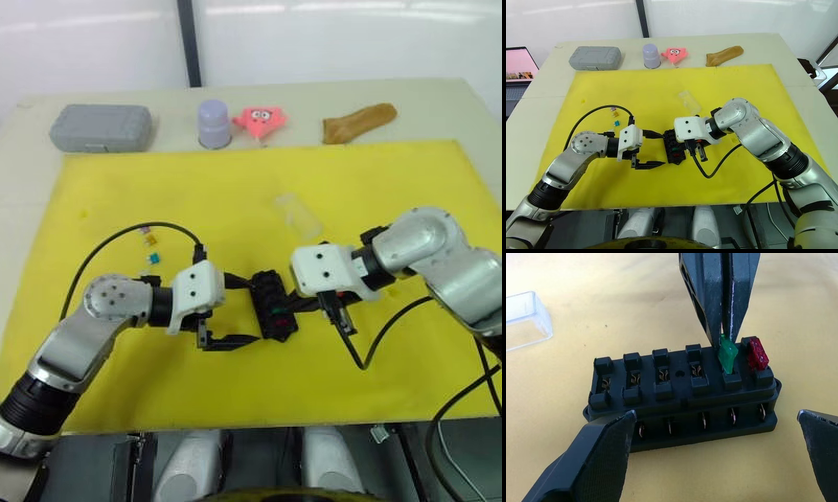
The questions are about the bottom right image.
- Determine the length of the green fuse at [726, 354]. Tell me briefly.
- 0.6 inches.
